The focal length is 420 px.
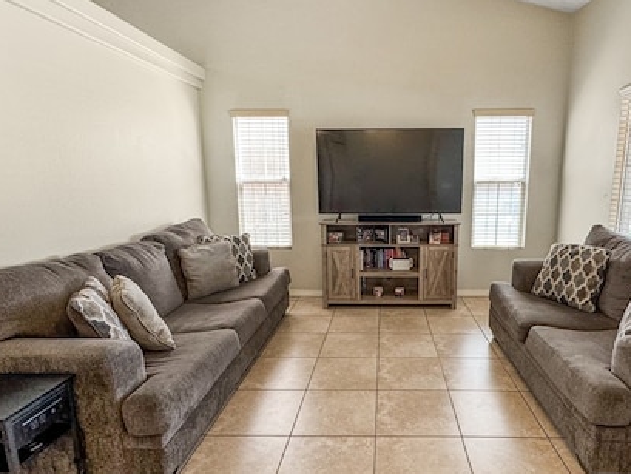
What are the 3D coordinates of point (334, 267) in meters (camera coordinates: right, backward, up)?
(0.22, -4.25, -0.32)

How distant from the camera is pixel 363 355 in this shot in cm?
318

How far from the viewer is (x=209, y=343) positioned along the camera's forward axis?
2.44 meters

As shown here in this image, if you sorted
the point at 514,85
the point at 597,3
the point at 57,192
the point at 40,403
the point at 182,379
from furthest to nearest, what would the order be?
the point at 514,85, the point at 597,3, the point at 57,192, the point at 182,379, the point at 40,403

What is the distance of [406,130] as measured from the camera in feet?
13.2

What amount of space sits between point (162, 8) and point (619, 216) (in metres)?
4.80

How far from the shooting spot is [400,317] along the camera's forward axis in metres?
3.97

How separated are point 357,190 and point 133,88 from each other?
207 centimetres

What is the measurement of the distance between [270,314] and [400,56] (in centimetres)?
289

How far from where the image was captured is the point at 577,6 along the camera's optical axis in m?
3.72

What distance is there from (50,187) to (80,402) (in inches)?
55.3

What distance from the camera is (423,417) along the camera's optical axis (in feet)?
7.65

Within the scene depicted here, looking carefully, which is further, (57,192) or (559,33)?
(559,33)

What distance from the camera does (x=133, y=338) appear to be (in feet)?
7.82

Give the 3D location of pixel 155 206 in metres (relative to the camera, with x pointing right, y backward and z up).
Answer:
(-1.34, -3.87, 0.26)

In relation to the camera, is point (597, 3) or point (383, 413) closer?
point (383, 413)

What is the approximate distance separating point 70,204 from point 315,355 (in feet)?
6.34

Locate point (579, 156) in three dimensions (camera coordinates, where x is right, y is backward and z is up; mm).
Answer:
(2647, -3809, 803)

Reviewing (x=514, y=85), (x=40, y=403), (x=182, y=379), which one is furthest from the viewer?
(x=514, y=85)

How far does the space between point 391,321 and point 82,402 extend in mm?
2580

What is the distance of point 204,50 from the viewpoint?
4576 millimetres

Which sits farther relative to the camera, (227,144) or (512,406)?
(227,144)

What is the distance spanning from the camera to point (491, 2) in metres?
4.01
